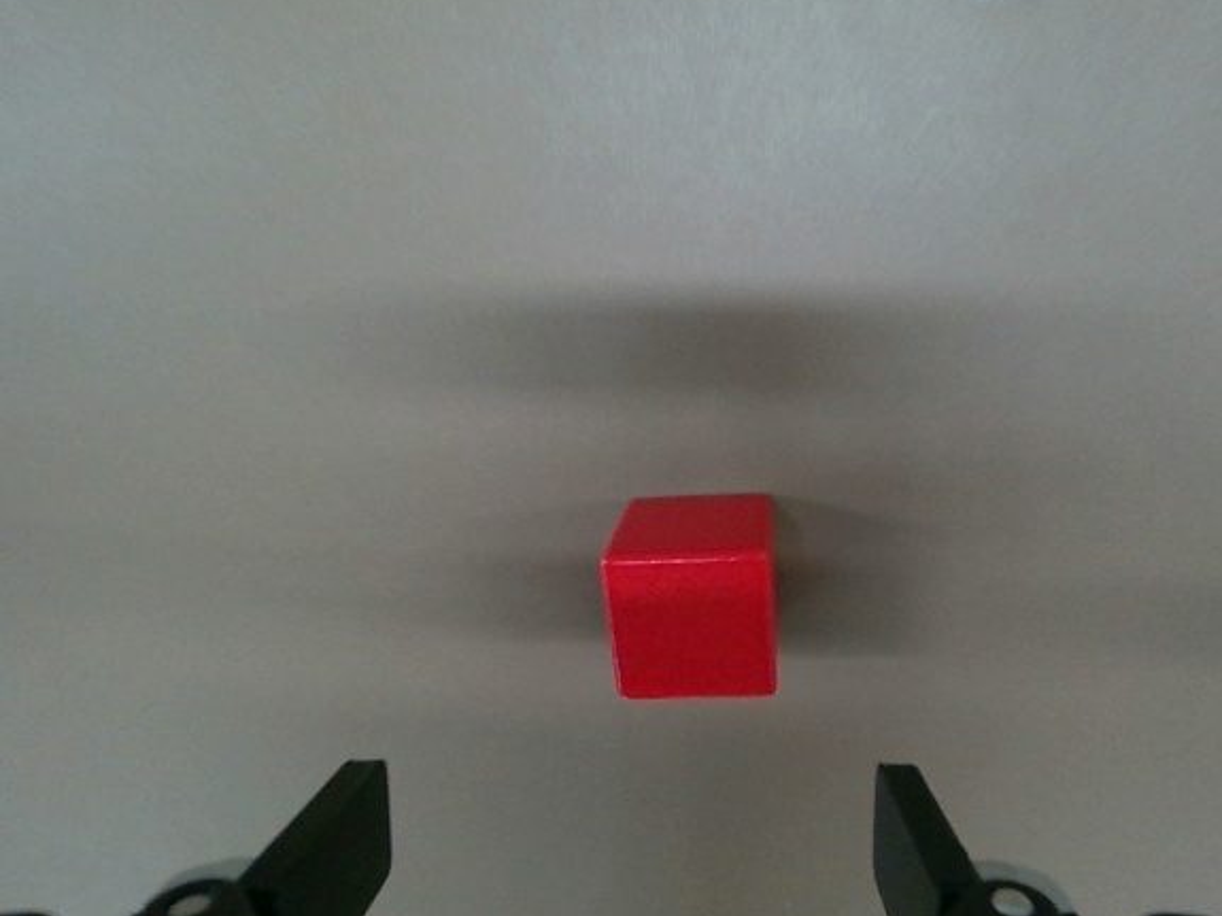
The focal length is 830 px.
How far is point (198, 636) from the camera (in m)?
0.317
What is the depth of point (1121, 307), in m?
0.252
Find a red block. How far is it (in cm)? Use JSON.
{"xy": [687, 568], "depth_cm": 24.0}
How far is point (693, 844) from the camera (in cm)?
32.7
